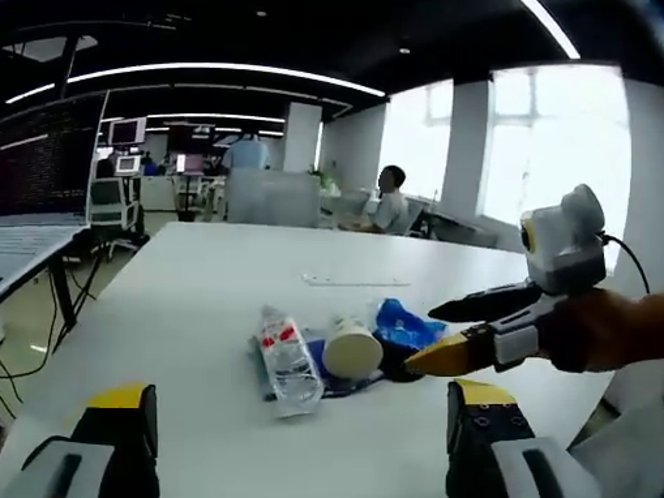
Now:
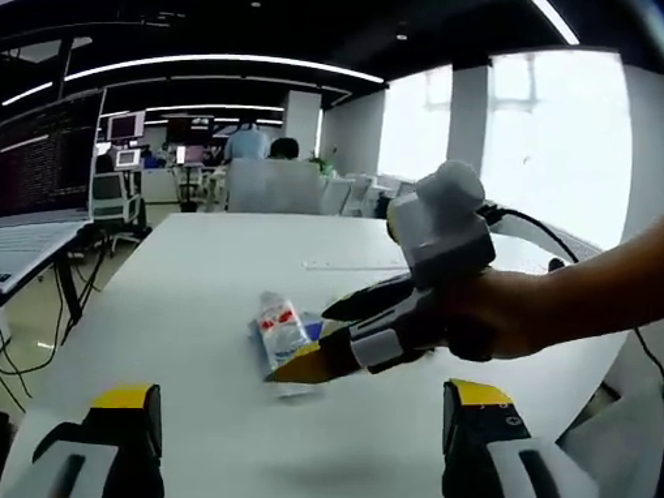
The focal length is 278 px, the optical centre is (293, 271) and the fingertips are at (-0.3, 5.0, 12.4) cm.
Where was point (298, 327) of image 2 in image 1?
[299, 345]
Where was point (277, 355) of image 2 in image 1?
[277, 373]
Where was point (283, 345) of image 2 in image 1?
[284, 364]
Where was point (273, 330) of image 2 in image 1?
[274, 348]
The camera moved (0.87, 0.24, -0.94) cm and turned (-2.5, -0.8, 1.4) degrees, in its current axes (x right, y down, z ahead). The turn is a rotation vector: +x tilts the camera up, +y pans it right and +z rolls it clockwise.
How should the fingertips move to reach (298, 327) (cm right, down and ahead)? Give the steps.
Same point in image 1: (299, 345)
Lens distortion: small
With the camera's turn undone = (299, 345) rotated by (2.5, 0.8, -1.4) degrees = (304, 332)
Disparity in x = 304 - 298 = 6 px, too small to triangulate
Depth by eye: about 33.5 cm
Right of the camera: about 0.6 cm
Down from the camera: about 7.0 cm
From the fingertips = (right, down, depth) - fingertips = (0.6, 7.0, 33.5) - (-0.3, 5.0, 12.4) = (0.9, 2.0, 21.1) cm
Between the fingers? no
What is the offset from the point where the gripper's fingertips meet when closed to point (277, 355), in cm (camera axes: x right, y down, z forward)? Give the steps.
Same point in image 1: (277, 373)
Lens distortion: small
With the camera's turn undone = (277, 373) rotated by (2.5, 0.8, -1.4) degrees = (283, 360)
Disparity in x = 283 - 277 = 6 px, too small to triangulate
Depth by eye: about 32.3 cm
Right of the camera: about -2.0 cm
Down from the camera: about 10.1 cm
From the fingertips = (right, down, depth) - fingertips = (-2.0, 10.1, 32.3) - (-0.3, 5.0, 12.4) = (-1.7, 5.1, 19.9) cm
Between the fingers? no
